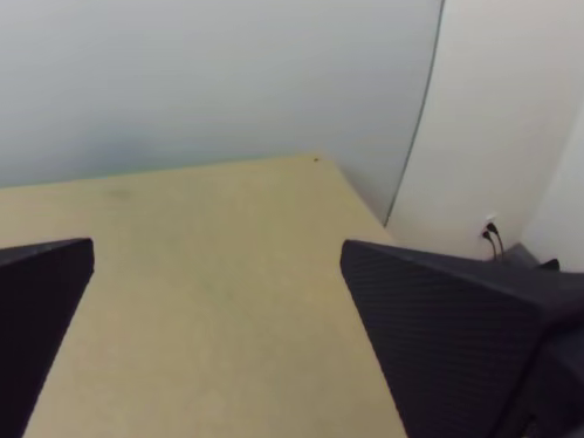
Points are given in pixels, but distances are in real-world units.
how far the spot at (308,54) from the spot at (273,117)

117mm

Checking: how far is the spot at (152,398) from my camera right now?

305mm

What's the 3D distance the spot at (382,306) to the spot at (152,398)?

284mm

